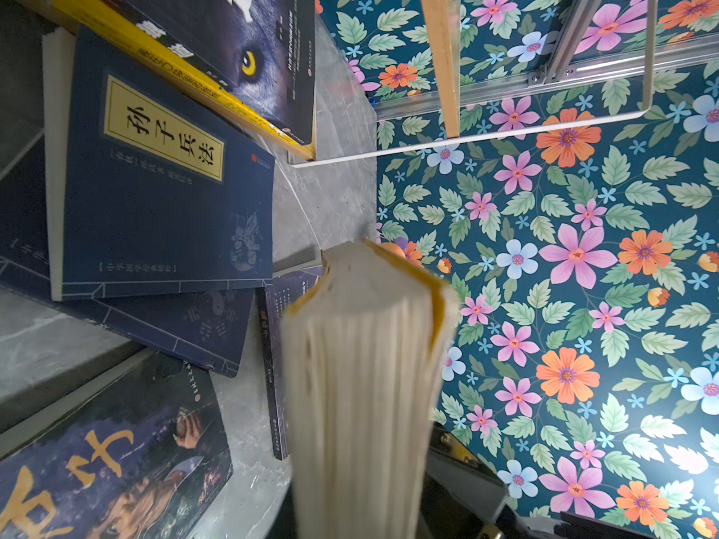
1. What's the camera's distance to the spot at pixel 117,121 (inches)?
6.6
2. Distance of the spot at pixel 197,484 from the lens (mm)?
239
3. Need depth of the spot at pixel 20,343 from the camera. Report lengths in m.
0.151
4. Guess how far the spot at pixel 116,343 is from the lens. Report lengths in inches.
7.7
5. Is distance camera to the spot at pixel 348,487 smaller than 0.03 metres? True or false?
False
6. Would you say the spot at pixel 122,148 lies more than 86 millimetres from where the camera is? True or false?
True
